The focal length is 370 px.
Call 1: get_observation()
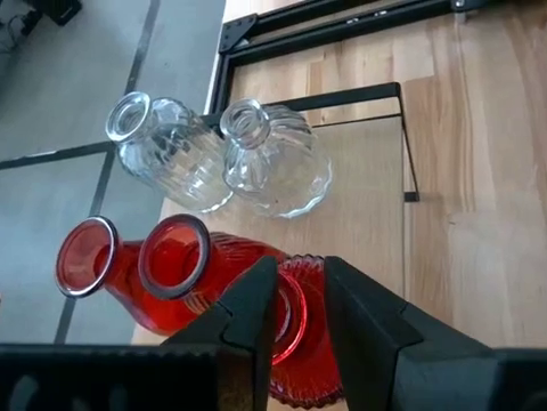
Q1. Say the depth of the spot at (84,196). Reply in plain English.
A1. It's 6.7 feet away.

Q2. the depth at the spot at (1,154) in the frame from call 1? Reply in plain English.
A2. Around 8.6 feet.

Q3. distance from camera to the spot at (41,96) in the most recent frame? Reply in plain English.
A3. Somewhere near 8.8 feet.

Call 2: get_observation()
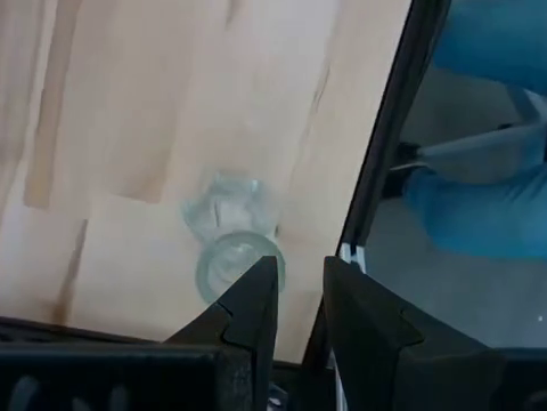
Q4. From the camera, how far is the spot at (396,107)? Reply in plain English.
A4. Estimated at 0.9 feet.

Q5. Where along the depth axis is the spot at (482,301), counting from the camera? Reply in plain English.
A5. Approximately 4.0 feet.

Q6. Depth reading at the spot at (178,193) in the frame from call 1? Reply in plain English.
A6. Roughly 0.8 feet from the viewpoint.

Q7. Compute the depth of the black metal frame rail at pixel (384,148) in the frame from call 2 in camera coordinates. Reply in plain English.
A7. Somewhere near 1.0 feet.

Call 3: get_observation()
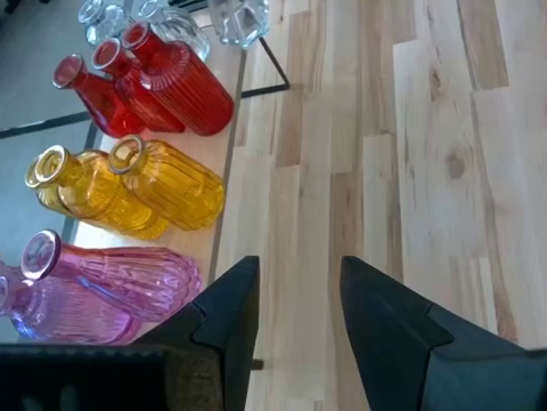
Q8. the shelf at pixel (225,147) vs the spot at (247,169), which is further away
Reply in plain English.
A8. The spot at (247,169) lies farther out.

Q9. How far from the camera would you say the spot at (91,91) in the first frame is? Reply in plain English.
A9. About 8.0 feet from the camera.

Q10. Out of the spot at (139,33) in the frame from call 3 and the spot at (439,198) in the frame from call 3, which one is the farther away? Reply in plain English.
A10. It would be the spot at (439,198) in the frame from call 3.

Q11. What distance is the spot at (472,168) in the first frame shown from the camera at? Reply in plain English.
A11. The camera is 1.2 feet from the spot at (472,168) in the first frame shown.

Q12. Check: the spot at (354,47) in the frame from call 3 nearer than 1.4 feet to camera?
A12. no

